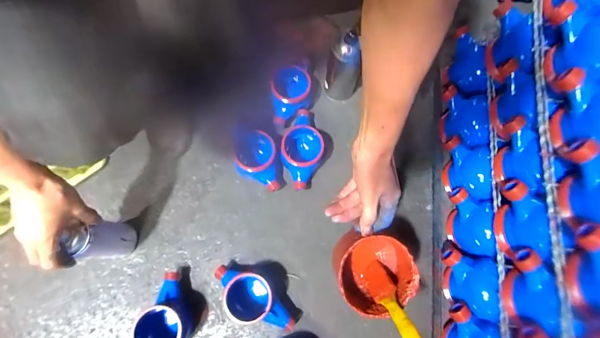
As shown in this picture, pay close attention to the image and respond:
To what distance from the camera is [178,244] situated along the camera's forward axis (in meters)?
0.637

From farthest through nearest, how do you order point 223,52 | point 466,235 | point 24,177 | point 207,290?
point 223,52 > point 207,290 > point 466,235 > point 24,177

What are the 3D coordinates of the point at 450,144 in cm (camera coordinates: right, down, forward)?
(22.7, -3.7, 50.2)

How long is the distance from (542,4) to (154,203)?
702 mm

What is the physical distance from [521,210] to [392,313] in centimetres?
20.3

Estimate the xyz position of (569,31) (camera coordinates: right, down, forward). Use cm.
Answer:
(29.9, -15.3, 37.1)

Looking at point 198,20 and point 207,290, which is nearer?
point 207,290

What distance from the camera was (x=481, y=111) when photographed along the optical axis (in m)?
0.493

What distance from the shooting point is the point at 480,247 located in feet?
1.505

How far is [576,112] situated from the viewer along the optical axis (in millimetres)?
362

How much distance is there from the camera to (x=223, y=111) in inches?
28.24

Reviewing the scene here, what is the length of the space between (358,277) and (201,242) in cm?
30.3

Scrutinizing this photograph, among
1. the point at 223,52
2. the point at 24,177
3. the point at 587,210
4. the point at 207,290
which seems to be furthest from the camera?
the point at 223,52

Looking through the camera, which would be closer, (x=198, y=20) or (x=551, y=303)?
(x=551, y=303)

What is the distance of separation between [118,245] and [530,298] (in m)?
0.606

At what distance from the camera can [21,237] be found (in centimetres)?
42.8

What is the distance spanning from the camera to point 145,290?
2.009ft

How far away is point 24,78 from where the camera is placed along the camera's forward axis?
25.6 cm

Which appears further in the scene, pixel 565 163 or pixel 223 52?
pixel 223 52

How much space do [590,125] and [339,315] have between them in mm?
459

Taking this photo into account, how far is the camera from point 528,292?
380 millimetres

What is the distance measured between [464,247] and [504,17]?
329 millimetres

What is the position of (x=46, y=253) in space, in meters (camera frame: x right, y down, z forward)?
(-0.332, 0.111, 0.436)
